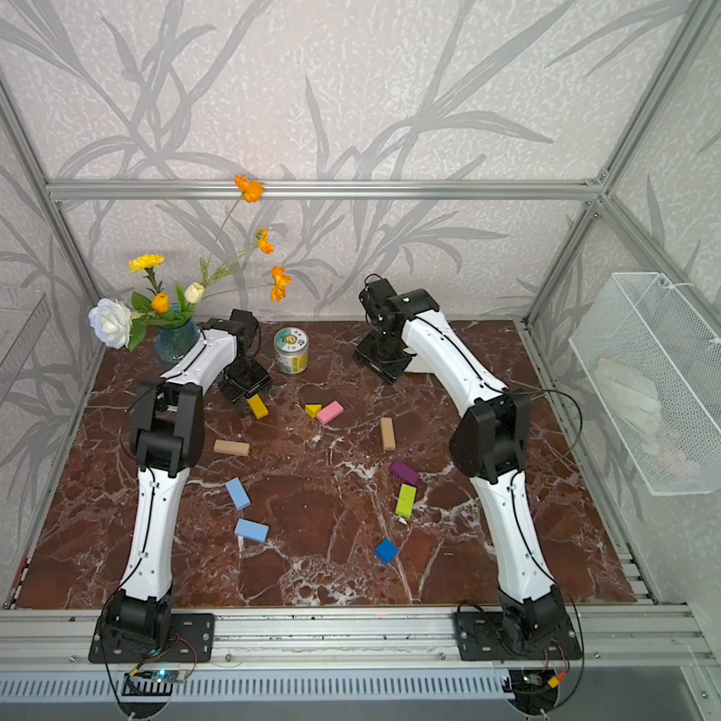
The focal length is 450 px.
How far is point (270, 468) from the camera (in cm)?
95.6
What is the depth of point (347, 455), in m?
0.98
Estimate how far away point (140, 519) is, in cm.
65.3
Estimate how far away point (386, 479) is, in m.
0.94
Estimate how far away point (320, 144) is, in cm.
91.4
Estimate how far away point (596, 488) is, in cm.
96.8
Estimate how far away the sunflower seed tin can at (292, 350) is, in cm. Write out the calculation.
Edges: (292, 326), (292, 375)
Actual size ≈ 12.3 cm
Apparent size = 375 - 326 = 49 px
Distance from the camera = focal length × actual size / apparent size = 450 × 12.3 / 49 = 113.0 cm
